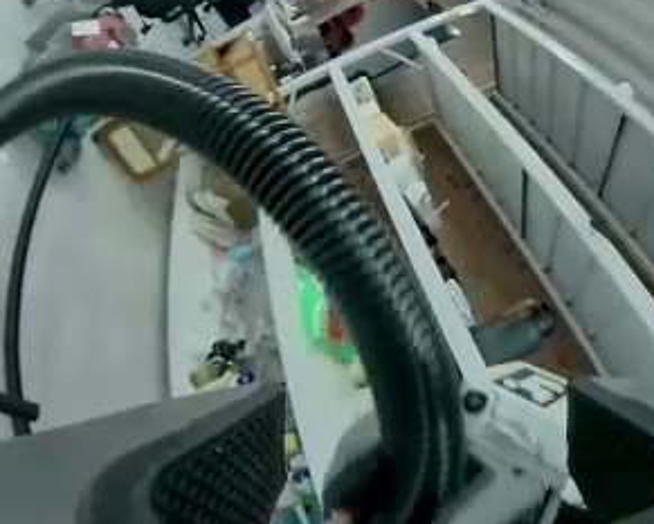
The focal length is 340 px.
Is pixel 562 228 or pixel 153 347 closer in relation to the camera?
pixel 562 228

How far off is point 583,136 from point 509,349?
104.1 cm

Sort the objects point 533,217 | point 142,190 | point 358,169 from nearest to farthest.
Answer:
point 533,217, point 142,190, point 358,169

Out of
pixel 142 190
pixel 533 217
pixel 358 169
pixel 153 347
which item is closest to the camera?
pixel 533 217

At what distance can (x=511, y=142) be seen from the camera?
89.2 centimetres

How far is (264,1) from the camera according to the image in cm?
222.2

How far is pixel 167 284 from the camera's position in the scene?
149.4 centimetres

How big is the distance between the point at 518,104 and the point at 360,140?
3.632ft

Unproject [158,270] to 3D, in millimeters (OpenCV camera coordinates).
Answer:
(-723, 47, 1481)

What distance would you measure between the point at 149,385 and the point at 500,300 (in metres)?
1.400

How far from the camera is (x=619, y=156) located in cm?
91.9

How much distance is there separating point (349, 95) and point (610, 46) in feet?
6.735

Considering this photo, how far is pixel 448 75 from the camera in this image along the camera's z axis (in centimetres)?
114.9

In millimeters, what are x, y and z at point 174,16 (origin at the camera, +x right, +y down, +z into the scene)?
(-826, -1146, 1446)

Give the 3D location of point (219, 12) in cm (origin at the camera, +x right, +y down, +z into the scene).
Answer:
(-96.2, -188.5, 232.4)

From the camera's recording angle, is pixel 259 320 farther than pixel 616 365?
Yes

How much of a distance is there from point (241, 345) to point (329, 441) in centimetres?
50.3

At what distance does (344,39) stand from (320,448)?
7.615ft

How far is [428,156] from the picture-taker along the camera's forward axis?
6.009ft

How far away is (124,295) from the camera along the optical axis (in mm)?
1263

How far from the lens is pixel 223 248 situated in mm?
1596

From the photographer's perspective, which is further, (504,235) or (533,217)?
(504,235)

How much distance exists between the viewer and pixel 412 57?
1628mm
